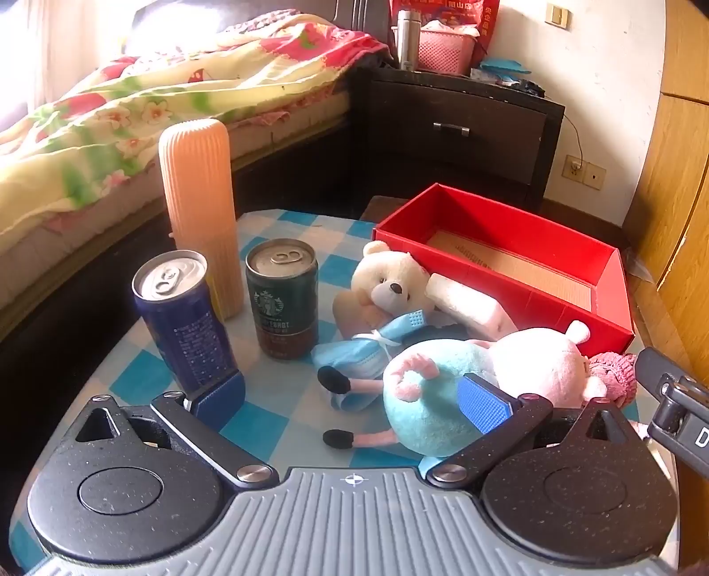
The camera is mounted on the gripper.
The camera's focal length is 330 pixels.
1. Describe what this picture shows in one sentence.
A robot gripper faces a checked surface holding drink cans, plush toys, a peach-coloured ribbed cylinder and an open red box, with a bed and a nightstand in the background.
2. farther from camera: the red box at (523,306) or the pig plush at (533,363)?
red box
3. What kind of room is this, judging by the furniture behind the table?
It looks like a bedroom, with a bed beside a dark nightstand.
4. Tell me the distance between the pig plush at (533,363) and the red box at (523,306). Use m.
0.130
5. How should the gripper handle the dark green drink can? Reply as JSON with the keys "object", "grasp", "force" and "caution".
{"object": "dark green drink can", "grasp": "close the fingers around the sides of the body", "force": "gentle to moderate", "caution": "keep it upright and avoid denting the thin metal"}
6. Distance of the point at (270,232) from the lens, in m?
0.446
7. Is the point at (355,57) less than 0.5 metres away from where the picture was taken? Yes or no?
No.
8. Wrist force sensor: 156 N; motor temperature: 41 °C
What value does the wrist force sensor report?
It reports 156 N.
